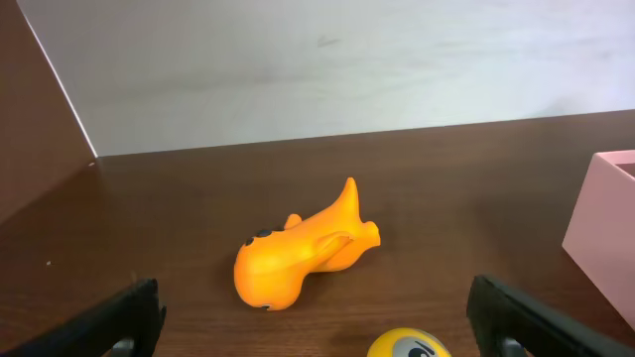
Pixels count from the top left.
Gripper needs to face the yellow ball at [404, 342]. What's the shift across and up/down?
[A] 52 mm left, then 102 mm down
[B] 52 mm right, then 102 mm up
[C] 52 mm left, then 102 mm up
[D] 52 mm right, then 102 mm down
D
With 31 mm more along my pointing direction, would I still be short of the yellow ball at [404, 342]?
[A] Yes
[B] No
A
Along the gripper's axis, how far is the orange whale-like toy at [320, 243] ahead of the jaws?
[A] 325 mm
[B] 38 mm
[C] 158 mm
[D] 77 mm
C
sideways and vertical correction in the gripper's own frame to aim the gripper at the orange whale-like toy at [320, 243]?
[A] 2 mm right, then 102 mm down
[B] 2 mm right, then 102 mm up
A
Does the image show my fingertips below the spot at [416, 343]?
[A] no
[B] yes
A
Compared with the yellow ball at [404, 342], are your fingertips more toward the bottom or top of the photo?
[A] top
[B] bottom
A
